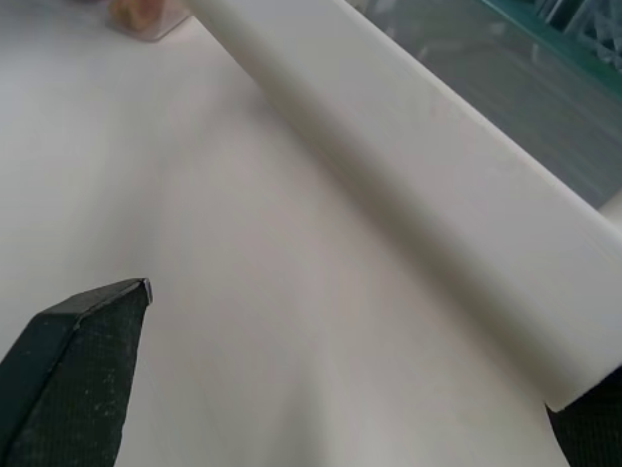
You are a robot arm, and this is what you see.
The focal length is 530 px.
> From this vantage point, how far off is pixel (585, 466)?
A: 0.122 m B: 0.075 m C: 0.199 m
B
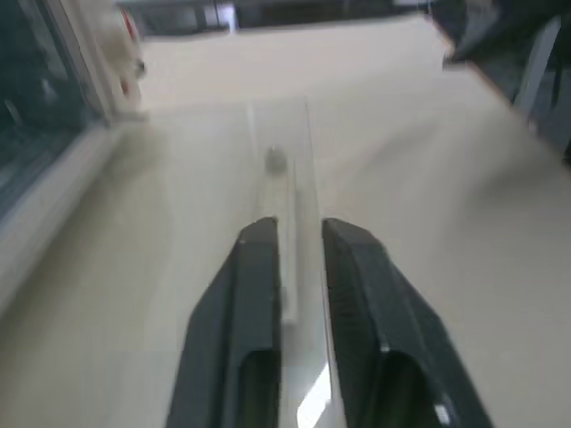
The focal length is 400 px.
> From this vantage point, how far off is pixel (393, 292)?
A: 0.069 m B: 0.017 m C: 0.035 m
A
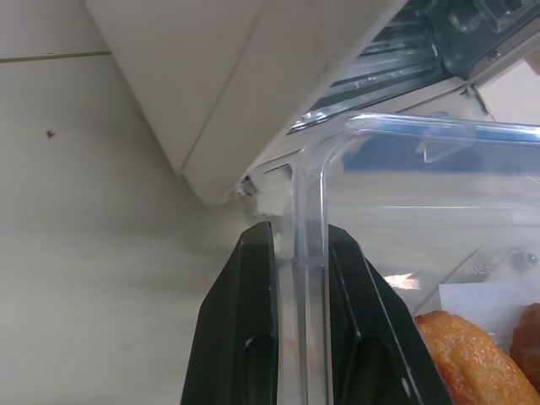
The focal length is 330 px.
> From this vantage point, how far off is pixel (197, 139)?
A: 0.126 m B: 0.021 m C: 0.038 m D: 0.069 m
A
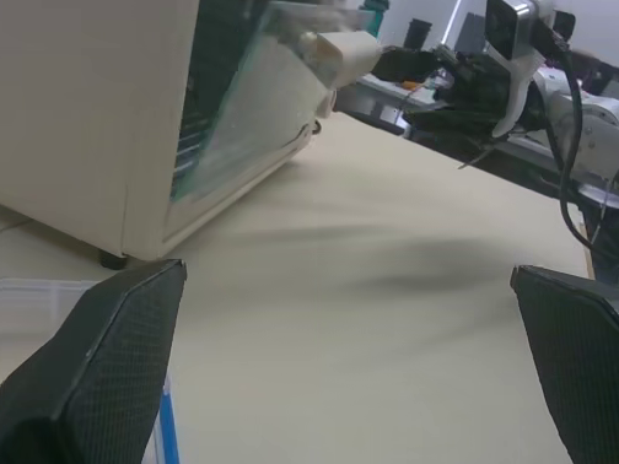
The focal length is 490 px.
> From this vantage point, how far off is pixel (441, 344)?
A: 0.117 m B: 0.309 m C: 0.191 m
B
